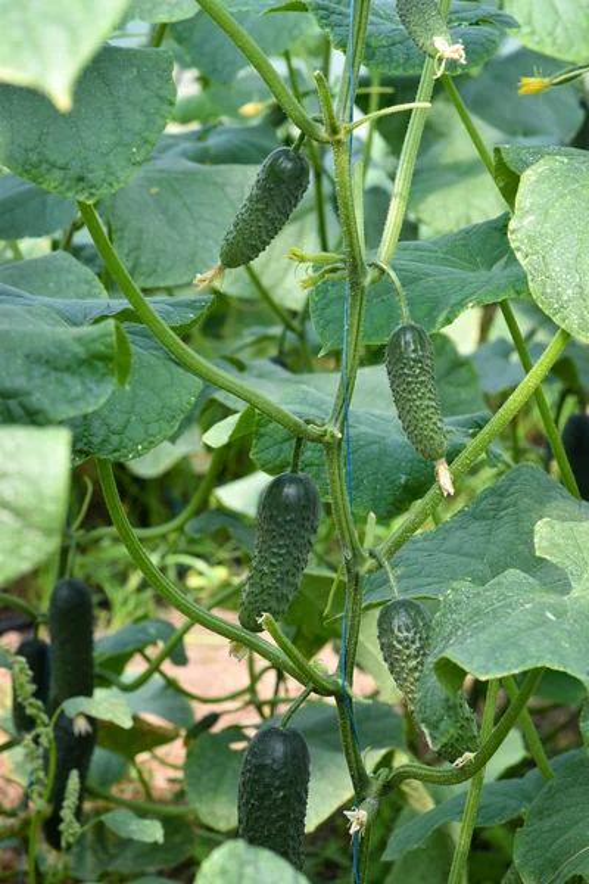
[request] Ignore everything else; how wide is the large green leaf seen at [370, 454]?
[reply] 14.8 cm
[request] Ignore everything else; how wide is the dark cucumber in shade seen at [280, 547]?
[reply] 3.2 cm
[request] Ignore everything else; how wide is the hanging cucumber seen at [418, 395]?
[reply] 2.4 cm
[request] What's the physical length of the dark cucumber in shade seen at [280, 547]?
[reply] 9.6 cm
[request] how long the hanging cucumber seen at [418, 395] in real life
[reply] 10.0 cm
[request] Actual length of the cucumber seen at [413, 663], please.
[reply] 9.4 cm
